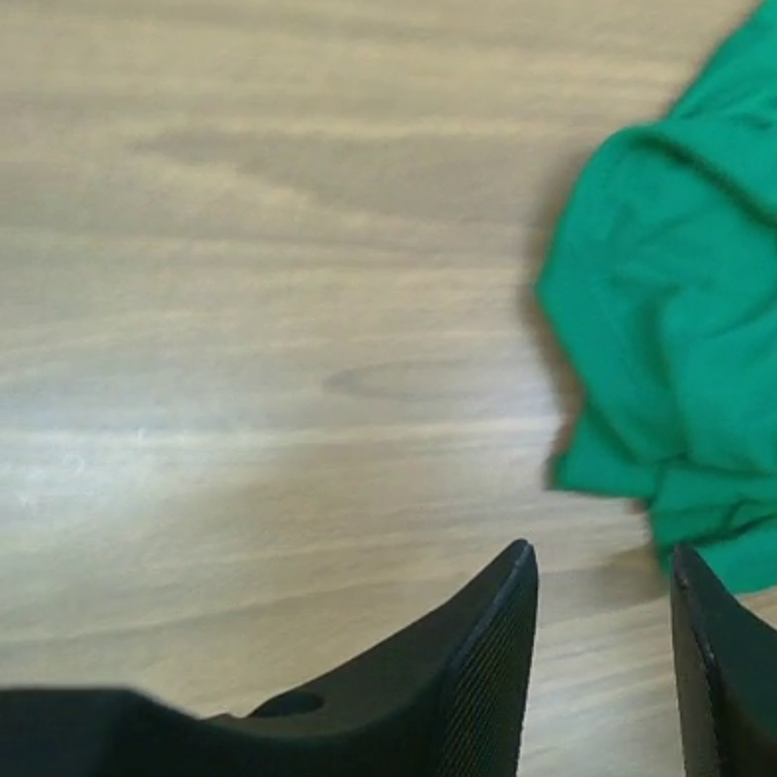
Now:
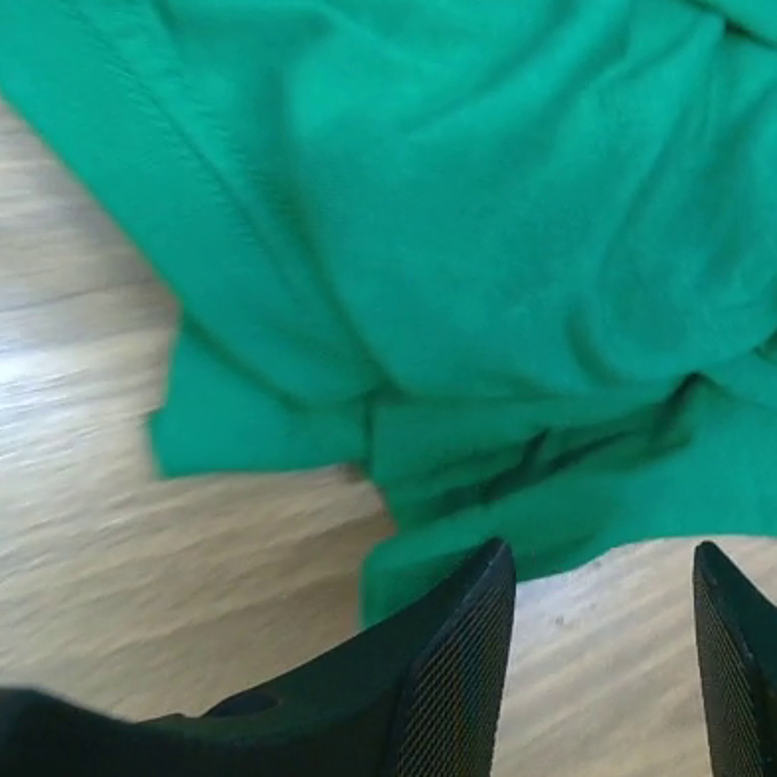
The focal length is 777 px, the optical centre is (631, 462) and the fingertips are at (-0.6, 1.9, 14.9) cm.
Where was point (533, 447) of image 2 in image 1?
[734, 509]
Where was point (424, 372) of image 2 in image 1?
[705, 448]
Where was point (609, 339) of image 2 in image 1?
out of view
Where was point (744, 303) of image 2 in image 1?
out of view
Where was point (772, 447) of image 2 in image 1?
out of view
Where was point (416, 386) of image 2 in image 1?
[698, 456]
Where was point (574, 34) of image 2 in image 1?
out of view
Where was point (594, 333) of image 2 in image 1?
out of view
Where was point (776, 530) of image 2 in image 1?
out of view
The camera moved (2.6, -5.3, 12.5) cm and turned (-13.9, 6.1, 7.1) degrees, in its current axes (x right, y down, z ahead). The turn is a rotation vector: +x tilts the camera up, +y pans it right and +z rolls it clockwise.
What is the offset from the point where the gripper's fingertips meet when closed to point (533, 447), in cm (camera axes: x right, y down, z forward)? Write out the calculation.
In image 1: (734, 509)
Lens distortion: small
Without the rotation = (734, 509) rotated by (13.9, -6.1, -7.1) degrees = (645, 311)
Parallax in y = 311 - 447 = -136 px
Pixels from centre = 311 - 462 = -151 px
Depth = (focal length * move down - pixels from centre * move ahead) / parallax = (777 * (-5.3) - (-151) * 12.5) / (-136) = (-4118.1 - (-1887.5)) / (-136) = -2230.6 / (-136) = 16.4 cm
Right of the camera = (x - centre x) * depth / focal length = (533 - 631) * 16.4 / 777 = -2.1 cm
Down from the camera = (y - centre y) * depth / focal length = (447 - 462) * 16.4 / 777 = -0.3 cm
Offset = (right, down, depth) - fingertips = (-2.1, -0.3, 16.4) - (-0.6, 1.9, 14.9) = (-1.5, -2.2, 1.5) cm
Would closing now pinch that exact spot? no
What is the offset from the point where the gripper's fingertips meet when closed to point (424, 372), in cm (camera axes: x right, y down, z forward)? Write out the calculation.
In image 1: (705, 448)
Lens distortion: small
Without the rotation = (705, 448) rotated by (13.9, -6.1, -7.1) degrees = (609, 251)
Parallax in x = 609 - 424 = 185 px
Pixels from centre = 609 - 631 = -22 px
Depth = (focal length * move right - pixels from centre * move ahead) / parallax = (777 * 2.6 - (-22) * 12.5) / 185 = (2020.2 - (-275)) / 185 = 2295.2 / 185 = 12.4 cm
Right of the camera = (x - centre x) * depth / focal length = (424 - 631) * 12.4 / 777 = -3.3 cm
Down from the camera = (y - centre y) * depth / focal length = (372 - 462) * 12.4 / 777 = -1.4 cm
Offset = (right, down, depth) - fingertips = (-3.3, -1.4, 12.4) - (-0.6, 1.9, 14.9) = (-2.7, -3.3, -2.5) cm
Would closing now pinch that exact spot? no
